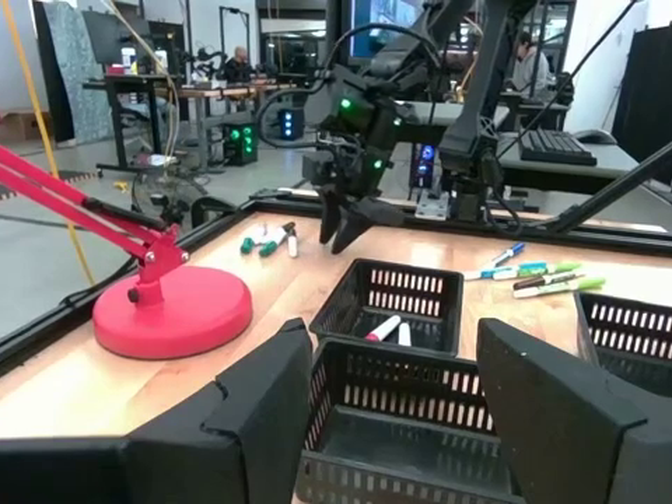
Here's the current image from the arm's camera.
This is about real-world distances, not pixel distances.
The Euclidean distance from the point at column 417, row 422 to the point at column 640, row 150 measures 171.4 inches.
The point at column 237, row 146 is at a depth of 152.8 inches.
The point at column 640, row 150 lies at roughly 147.5 inches from the camera.
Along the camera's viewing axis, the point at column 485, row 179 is 27.9 inches out.
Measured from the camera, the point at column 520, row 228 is 27.9 inches away.
